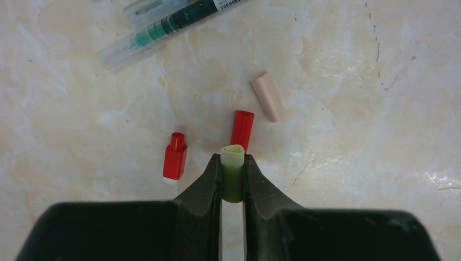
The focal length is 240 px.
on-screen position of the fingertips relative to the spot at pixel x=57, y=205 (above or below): above
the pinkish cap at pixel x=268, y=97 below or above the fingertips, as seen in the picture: above
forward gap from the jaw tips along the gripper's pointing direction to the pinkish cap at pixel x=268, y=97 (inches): 1.1
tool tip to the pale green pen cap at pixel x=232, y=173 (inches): 0.7
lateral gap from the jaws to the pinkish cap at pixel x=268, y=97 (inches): right: 0.8
